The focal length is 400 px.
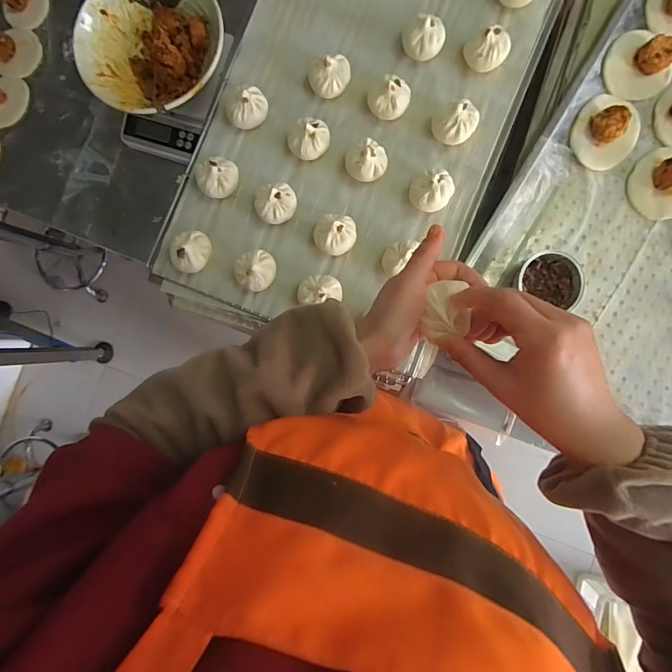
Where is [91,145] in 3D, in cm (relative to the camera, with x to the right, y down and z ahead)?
(-42.1, -33.0, 65.3)

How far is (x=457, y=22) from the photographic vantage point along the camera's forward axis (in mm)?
527

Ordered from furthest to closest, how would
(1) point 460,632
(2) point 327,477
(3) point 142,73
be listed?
(3) point 142,73, (2) point 327,477, (1) point 460,632

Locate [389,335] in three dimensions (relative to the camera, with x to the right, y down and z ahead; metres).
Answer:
(0.041, -0.001, 0.315)

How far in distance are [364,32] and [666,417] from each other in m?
0.654

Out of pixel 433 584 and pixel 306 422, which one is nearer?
pixel 433 584

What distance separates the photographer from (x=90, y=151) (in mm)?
652

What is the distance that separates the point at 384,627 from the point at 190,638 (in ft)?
0.271

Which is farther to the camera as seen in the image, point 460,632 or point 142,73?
point 142,73

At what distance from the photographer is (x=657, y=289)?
0.538m

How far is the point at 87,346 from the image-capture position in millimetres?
1271

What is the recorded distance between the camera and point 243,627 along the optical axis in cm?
17.5

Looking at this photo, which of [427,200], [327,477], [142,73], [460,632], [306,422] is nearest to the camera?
[460,632]

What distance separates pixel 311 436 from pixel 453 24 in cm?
58.0

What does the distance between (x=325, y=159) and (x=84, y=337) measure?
1117 millimetres

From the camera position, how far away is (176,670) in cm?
16.0

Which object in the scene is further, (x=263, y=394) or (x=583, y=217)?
(x=583, y=217)

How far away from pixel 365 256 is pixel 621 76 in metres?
0.406

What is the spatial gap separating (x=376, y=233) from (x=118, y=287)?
1.110 meters

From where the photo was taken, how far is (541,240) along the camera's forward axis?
21.22 inches

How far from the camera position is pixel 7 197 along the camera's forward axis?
0.650 meters

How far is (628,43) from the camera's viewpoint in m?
0.513

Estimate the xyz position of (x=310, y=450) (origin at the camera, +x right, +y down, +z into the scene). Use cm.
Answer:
(-1.7, 7.4, 26.4)
